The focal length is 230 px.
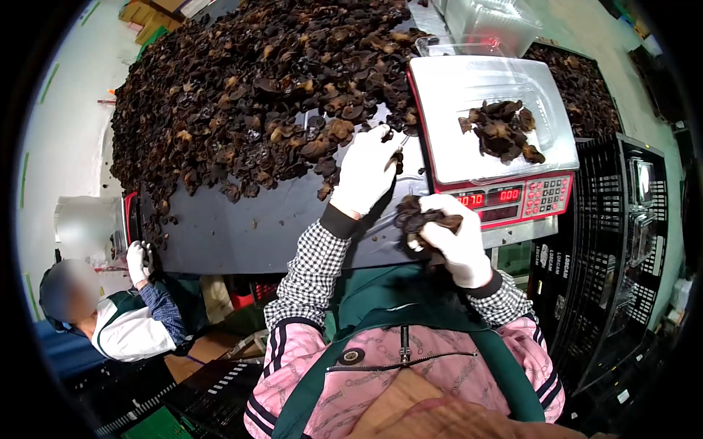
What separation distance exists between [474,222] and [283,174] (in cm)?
36.1

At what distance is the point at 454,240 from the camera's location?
0.242 m

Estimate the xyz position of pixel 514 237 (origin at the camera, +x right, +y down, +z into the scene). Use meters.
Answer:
(0.318, 0.045, 0.375)

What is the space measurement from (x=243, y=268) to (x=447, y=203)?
48.5cm

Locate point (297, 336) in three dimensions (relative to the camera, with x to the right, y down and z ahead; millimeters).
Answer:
(-89, 176, 286)

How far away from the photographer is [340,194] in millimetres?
341

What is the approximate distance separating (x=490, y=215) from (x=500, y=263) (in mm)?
1041

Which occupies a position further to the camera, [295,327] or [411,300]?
[411,300]

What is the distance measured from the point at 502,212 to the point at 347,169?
27.9cm

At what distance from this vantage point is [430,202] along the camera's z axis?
24.6 cm

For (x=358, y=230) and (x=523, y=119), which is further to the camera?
(x=358, y=230)

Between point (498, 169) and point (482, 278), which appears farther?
point (498, 169)

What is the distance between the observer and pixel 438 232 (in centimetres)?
24.2

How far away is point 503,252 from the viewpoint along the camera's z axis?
3.669 ft

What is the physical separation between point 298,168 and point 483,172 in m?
0.346

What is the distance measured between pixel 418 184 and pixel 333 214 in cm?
17.7

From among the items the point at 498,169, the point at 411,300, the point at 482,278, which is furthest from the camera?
the point at 411,300

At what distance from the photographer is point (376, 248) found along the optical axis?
1.421 feet

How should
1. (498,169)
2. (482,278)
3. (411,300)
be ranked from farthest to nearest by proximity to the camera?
(411,300), (498,169), (482,278)

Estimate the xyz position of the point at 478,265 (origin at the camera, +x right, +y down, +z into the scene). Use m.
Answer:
(0.148, 0.062, 0.244)

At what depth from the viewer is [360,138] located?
0.350 meters

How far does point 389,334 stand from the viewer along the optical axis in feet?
0.857

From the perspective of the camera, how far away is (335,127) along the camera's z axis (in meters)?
0.402
